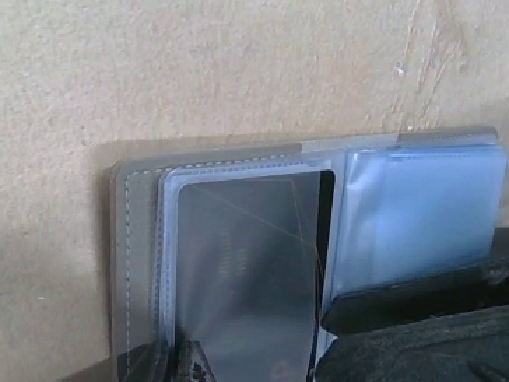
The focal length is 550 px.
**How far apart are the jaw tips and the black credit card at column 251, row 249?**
36 mm

